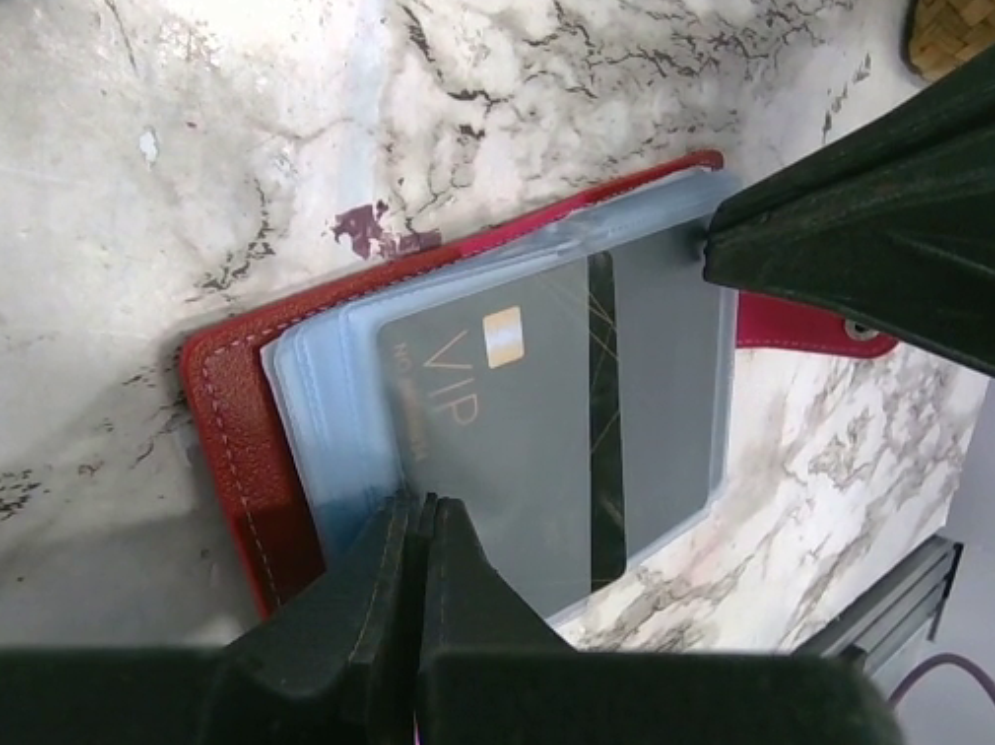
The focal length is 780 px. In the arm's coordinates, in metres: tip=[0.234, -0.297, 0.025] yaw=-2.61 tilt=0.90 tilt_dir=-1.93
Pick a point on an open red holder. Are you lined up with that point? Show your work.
Open red holder: at (231, 438)
Spot straight below the gripper: (378, 493)
Offset right in the image ≈ -0.032 m
Offset up in the image ≈ 0.022 m
Image right, in the arm's axes = (cos(yaw), sin(yaw)) = (cos(-2.61), sin(-2.61)) = (-0.862, -0.507)
Image up, in the arm's axes = (-sin(yaw), cos(yaw)) = (0.507, -0.862)
Move = offset right · image right + offset up · image up = -0.032 · (-0.862, -0.507) + 0.022 · (0.507, -0.862) = (0.039, -0.003) m
Target = tip + move = (0.234, -0.297) + (0.039, -0.003) = (0.273, -0.300) m
Distance to move = √(0.039² + (-0.003)²) = 0.039 m
Lined up (within 0.02 m)? 0.039 ≥ 0.02, so no
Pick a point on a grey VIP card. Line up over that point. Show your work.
Grey VIP card: at (511, 448)
Spot straight below the gripper: (378, 493)
Offset right in the image ≈ 0.024 m
Offset up in the image ≈ 0.008 m
Image right, in the arm's axes = (cos(yaw), sin(yaw)) = (cos(-2.61), sin(-2.61)) = (-0.862, -0.507)
Image up, in the arm's axes = (-sin(yaw), cos(yaw)) = (0.507, -0.862)
Move = offset right · image right + offset up · image up = 0.024 · (-0.862, -0.507) + 0.008 · (0.507, -0.862) = (-0.017, -0.019) m
Target = tip + move = (0.234, -0.297) + (-0.017, -0.019) = (0.217, -0.316) m
Distance to move = √((-0.017)² + (-0.019)²) = 0.025 m
Lined up to begin with (within 0.02 m)? 0.025 ≥ 0.02, so no
